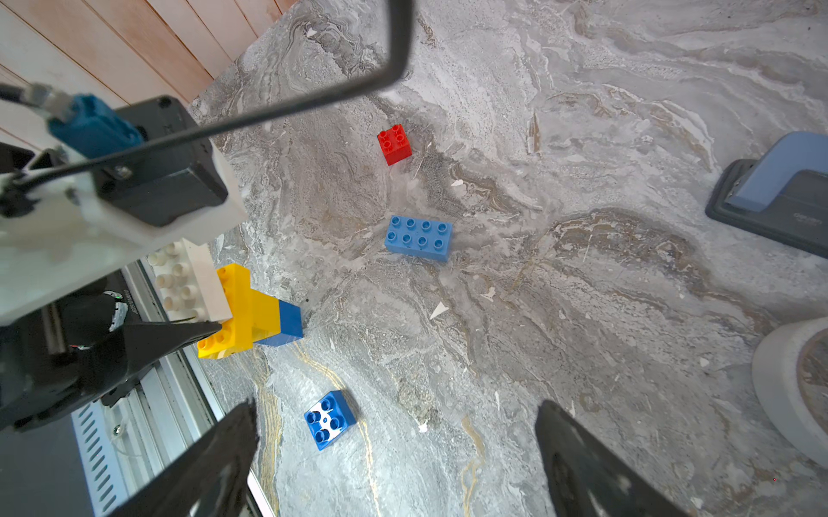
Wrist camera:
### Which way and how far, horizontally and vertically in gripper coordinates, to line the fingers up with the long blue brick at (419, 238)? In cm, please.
1.8 cm right / 2.7 cm down

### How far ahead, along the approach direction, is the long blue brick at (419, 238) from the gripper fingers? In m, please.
About 0.203 m

